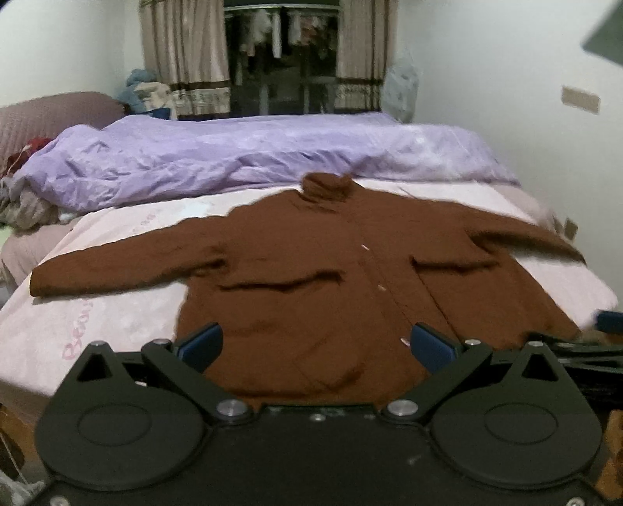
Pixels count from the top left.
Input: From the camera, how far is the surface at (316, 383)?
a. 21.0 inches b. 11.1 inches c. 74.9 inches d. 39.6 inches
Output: b.
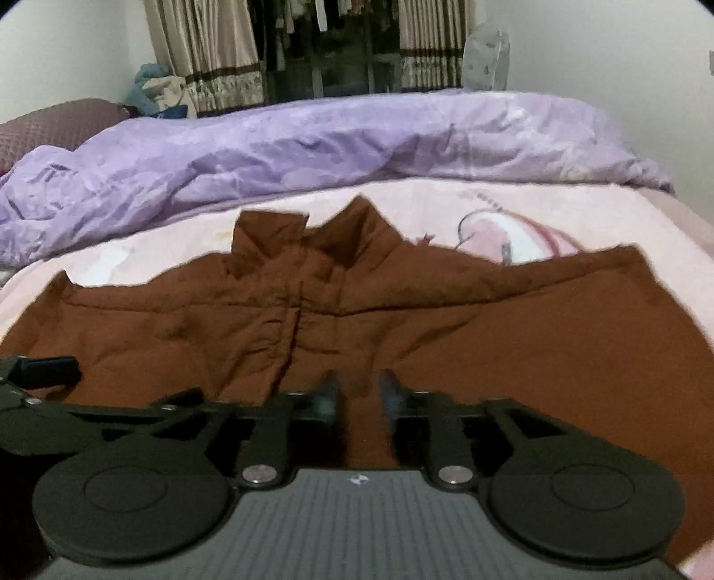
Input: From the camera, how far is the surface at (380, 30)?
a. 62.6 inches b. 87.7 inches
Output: b.
